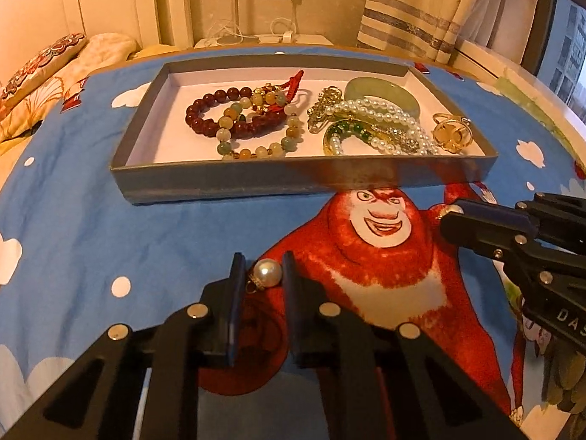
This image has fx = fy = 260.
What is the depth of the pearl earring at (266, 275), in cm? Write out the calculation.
True size ≈ 1.5 cm
Endpoints: (263, 258), (269, 288)
Apparent size = √((269 − 263)² + (288 − 258)²) = 31 px
Depth = focal length × true size ÷ apparent size = 260 × 1.5 ÷ 31 = 12.6 cm
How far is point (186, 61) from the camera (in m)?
0.243
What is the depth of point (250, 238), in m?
0.143
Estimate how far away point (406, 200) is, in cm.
16.0
